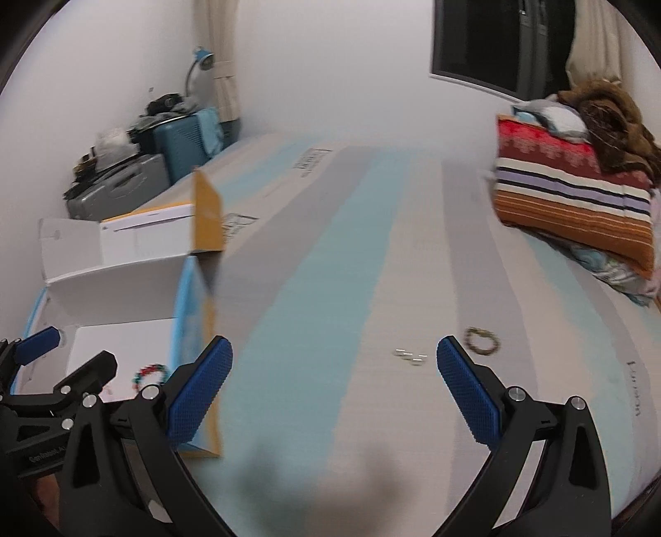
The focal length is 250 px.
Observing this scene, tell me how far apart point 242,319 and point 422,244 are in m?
0.41

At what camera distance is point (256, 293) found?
412 mm

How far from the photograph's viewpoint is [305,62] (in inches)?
35.71

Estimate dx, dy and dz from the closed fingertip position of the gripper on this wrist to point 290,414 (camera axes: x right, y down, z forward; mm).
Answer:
(-56, 134, 132)

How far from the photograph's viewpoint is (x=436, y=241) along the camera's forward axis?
580 millimetres

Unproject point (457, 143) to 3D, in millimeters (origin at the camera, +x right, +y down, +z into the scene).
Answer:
(552, -574, 969)

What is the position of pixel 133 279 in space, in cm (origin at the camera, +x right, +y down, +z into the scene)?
(-29.6, 1.5, 28.1)

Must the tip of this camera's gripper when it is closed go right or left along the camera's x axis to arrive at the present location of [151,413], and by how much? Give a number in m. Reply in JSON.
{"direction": "left", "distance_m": 0.055}

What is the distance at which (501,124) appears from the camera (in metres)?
0.64

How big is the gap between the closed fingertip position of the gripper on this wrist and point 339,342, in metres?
0.23

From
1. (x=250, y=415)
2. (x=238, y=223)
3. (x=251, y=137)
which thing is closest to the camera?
(x=250, y=415)

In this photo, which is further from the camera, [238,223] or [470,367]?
[238,223]

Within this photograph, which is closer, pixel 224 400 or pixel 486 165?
pixel 224 400

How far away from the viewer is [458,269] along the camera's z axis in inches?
19.53

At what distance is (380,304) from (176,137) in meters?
1.07

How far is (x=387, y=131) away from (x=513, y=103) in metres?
0.65

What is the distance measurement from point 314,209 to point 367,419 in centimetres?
53.8

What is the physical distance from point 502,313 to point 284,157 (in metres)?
0.96

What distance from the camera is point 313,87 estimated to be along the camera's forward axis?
3.216 ft

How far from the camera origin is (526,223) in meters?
0.65

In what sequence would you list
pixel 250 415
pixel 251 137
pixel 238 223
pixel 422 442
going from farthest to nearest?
pixel 251 137, pixel 238 223, pixel 250 415, pixel 422 442

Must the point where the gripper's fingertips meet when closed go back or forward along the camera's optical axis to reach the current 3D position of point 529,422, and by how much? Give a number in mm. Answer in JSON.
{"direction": "back", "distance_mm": 82}

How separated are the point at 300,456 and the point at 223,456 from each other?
0.297 feet

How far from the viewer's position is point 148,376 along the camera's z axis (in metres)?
0.27

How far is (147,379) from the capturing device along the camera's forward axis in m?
0.26

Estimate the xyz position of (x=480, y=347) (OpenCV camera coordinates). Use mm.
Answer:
(223, 122, 337)

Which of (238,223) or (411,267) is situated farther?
(238,223)
